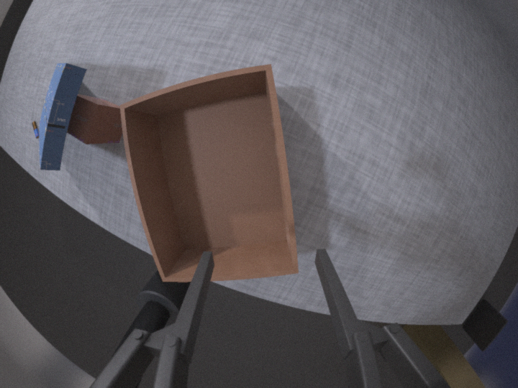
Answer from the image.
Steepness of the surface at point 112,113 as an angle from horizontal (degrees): 90
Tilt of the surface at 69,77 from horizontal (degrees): 64
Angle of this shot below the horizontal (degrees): 77
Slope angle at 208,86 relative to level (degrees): 90
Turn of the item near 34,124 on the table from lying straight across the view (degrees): 57
